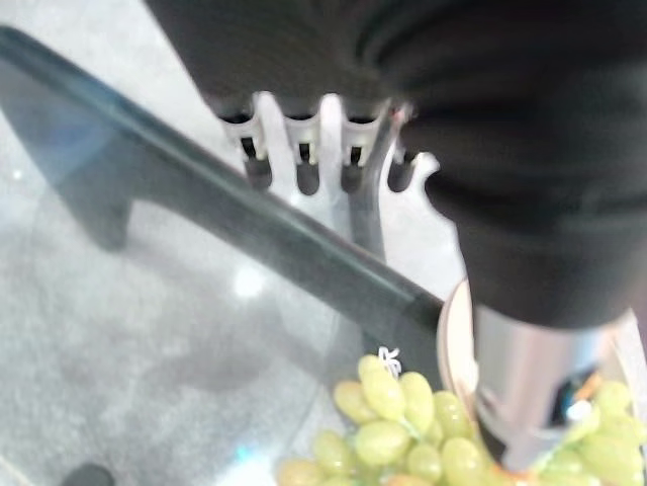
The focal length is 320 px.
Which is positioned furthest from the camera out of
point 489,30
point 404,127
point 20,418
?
point 20,418

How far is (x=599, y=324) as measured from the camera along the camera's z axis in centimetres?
7.1

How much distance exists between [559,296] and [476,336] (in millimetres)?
30

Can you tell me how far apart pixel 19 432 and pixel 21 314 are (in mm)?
172

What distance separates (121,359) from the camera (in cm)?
51.5

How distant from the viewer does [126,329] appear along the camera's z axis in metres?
0.533

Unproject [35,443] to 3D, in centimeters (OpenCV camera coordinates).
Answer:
(-40.3, 25.0, 43.8)

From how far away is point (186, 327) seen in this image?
56.3cm

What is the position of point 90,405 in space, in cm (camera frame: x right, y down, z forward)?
(-35.4, 21.3, 47.8)

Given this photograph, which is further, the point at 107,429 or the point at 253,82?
the point at 107,429

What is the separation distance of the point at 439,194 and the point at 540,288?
3.0cm

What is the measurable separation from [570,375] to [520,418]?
0.96 inches

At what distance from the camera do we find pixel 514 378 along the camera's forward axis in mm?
88

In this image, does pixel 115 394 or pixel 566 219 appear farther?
pixel 115 394

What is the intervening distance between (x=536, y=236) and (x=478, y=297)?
1.06 inches

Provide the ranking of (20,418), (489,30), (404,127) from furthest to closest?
(20,418), (404,127), (489,30)

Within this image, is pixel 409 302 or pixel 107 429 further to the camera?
pixel 107 429

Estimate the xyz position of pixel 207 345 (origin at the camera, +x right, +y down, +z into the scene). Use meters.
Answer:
(-0.212, 0.146, 0.562)

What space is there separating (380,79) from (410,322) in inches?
9.54

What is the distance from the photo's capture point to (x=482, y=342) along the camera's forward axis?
91 millimetres

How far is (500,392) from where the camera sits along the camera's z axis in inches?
3.76

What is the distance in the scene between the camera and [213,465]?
0.506m

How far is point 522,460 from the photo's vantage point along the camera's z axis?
0.107 meters
